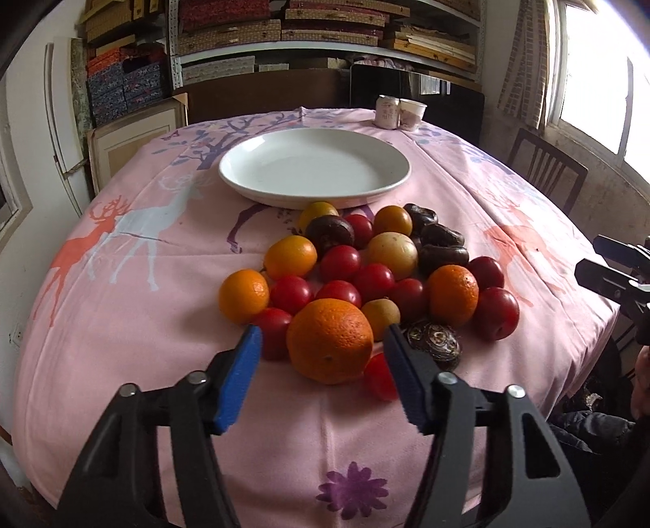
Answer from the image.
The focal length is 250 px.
Prompt: Give me the range from the camera to the point at (140,328).
Response: The point at (140,328) sits about 6.0in away.

Prompt: Guess how far the point at (172,235) is from the lens.
Response: 9.3in.

Prompt: in the picture how much farther away the point at (213,77) is than the point at (154,225)
Response: Just about 27.7in.

Prompt: Checking: how far is the point at (367,61) from my camera right now?
Response: Approximately 42.2in.

Prompt: Next, the distance between the point at (391,319) and the point at (367,61).
Response: Approximately 61.4in.

Prompt: The point at (391,319) and the point at (196,88): which is further from the camera?
Response: The more distant is the point at (196,88).

